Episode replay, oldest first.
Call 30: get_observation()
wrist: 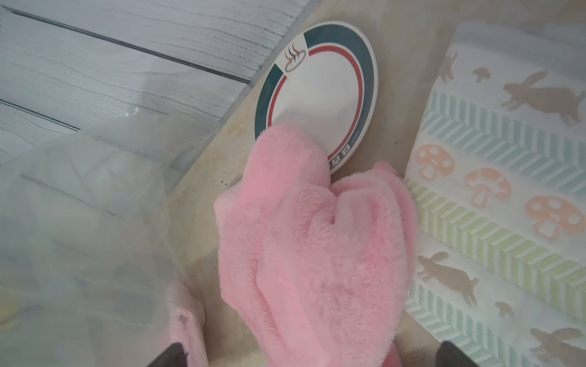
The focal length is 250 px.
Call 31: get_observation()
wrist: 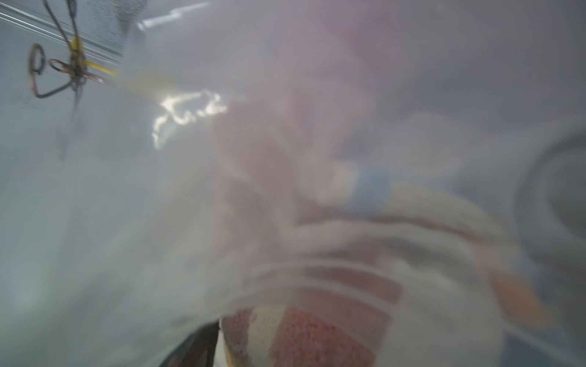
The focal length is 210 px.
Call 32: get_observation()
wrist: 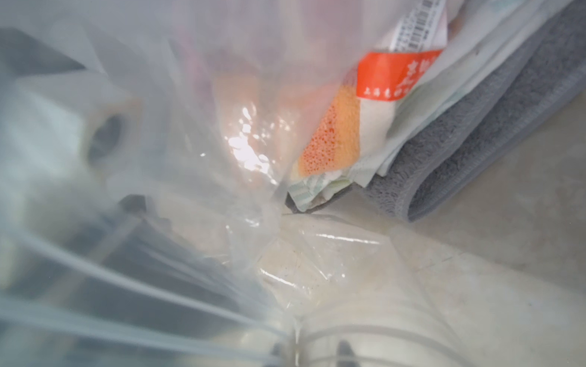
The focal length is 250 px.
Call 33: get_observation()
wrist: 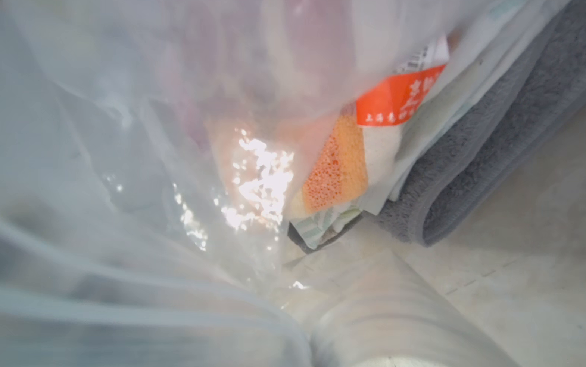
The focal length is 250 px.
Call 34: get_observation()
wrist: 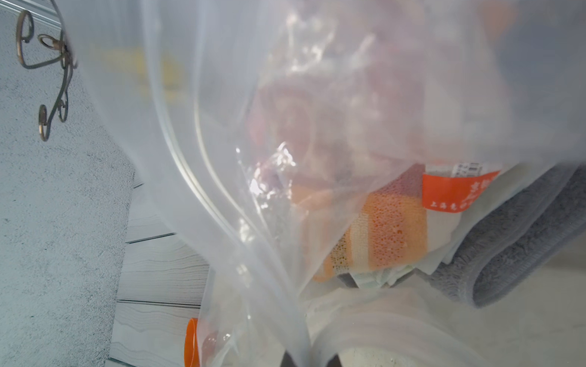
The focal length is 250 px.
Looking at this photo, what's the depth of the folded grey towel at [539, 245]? Looks like 12.3 centimeters.
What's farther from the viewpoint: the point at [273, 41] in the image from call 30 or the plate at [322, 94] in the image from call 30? I'd go with the point at [273, 41] in the image from call 30.
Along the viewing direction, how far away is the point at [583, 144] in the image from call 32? It's 10.2 centimeters away.
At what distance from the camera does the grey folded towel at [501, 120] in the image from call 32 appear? About 11.6 centimeters from the camera.
